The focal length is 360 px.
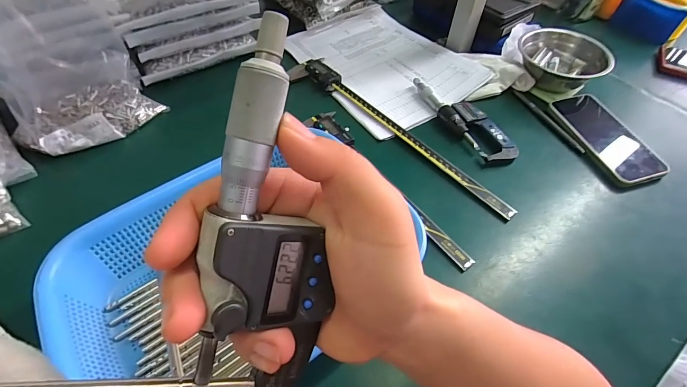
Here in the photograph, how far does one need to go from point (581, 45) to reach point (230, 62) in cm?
52.0

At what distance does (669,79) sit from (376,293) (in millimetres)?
676

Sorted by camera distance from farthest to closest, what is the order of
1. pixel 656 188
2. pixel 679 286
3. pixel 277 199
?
pixel 656 188 → pixel 679 286 → pixel 277 199

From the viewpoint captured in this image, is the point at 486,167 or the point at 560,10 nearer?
the point at 486,167

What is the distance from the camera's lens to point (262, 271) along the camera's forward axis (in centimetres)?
13.0

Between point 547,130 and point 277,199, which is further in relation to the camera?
point 547,130

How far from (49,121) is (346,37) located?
1.465 feet

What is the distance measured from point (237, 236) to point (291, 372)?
0.078 m

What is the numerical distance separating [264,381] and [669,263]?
1.419 feet

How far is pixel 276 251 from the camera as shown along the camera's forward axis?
133 millimetres

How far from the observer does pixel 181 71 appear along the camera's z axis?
0.545 meters

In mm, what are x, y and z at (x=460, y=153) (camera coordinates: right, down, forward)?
(152, -52, 472)

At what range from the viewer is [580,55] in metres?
0.520

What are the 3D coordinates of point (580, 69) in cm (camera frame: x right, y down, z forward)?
(34.4, -18.0, 52.4)

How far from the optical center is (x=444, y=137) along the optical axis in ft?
1.591

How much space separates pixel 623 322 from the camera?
343mm

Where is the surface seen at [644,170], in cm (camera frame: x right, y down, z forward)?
(36.0, -2.7, 43.2)

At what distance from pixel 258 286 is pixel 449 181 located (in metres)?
0.355

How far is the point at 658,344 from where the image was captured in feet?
1.055

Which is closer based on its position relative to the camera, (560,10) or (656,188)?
(656,188)

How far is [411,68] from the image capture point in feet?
1.867

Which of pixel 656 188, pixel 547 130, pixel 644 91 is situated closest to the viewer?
pixel 656 188

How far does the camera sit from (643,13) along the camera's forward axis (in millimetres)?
598
